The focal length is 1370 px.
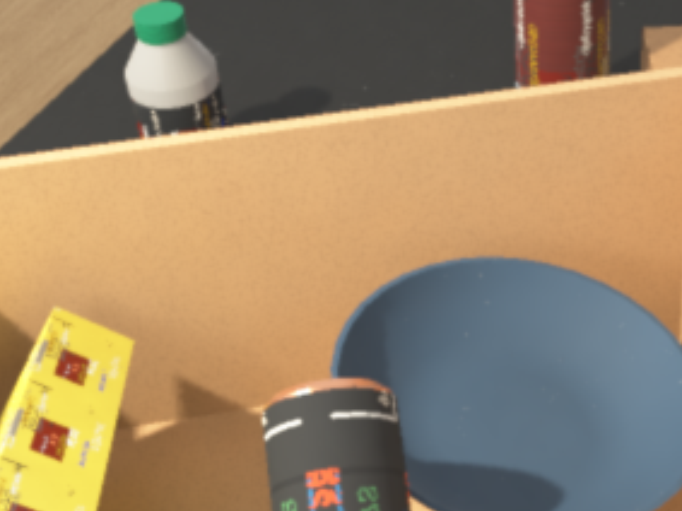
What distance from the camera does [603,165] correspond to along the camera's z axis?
26.31 inches

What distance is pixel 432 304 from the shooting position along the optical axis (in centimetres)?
65.1

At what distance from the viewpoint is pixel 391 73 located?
1009 millimetres

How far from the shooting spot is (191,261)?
26.74 inches
